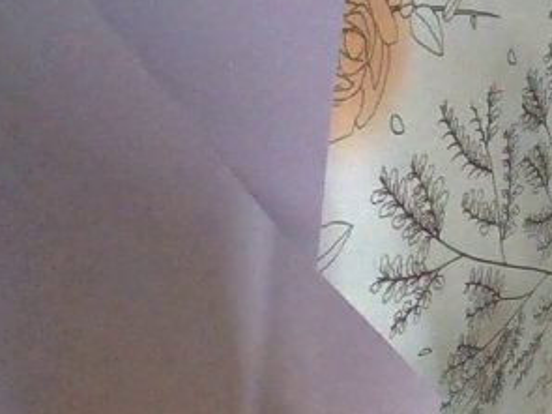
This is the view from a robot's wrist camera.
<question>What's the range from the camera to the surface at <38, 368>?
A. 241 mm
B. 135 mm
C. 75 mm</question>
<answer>C</answer>
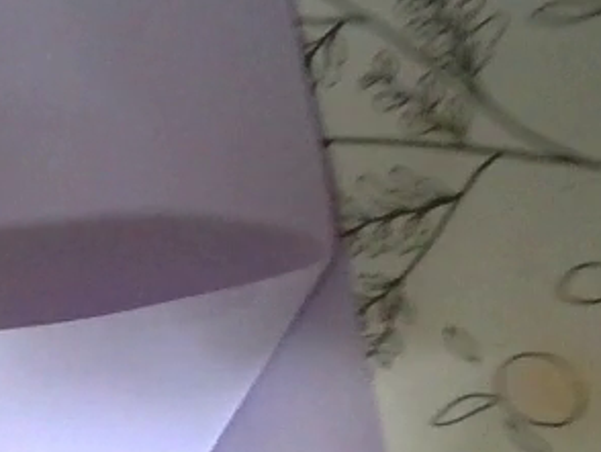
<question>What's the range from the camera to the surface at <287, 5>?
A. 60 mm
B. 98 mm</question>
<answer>B</answer>
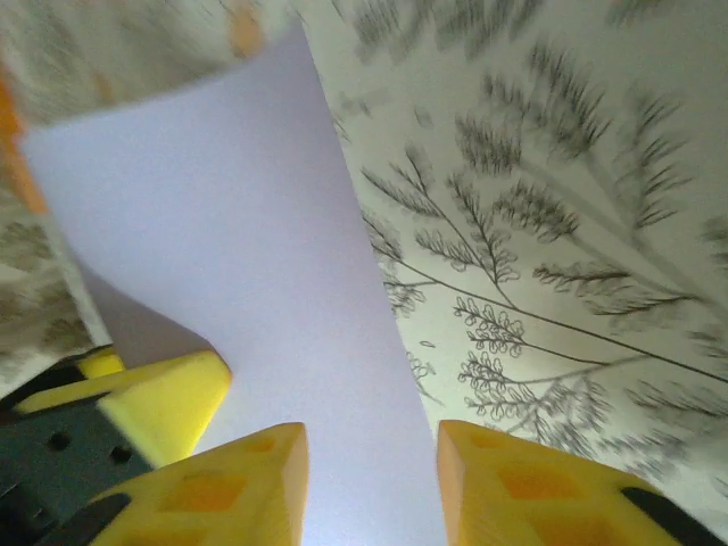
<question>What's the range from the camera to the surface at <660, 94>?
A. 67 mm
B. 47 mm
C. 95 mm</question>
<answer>A</answer>
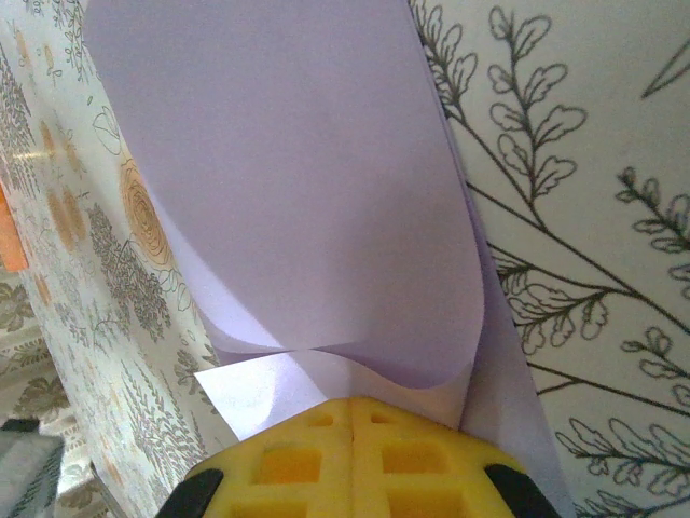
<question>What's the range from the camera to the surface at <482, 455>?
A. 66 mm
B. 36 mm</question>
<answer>A</answer>
